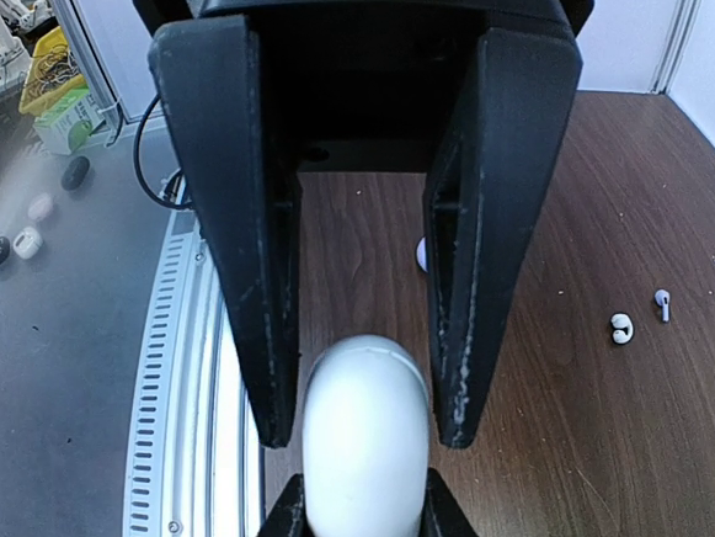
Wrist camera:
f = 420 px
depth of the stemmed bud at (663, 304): 14 inches
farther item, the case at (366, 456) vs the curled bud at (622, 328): The curled bud
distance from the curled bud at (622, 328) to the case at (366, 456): 15 inches
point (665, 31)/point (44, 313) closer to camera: Point (44, 313)
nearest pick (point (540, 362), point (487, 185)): Point (487, 185)
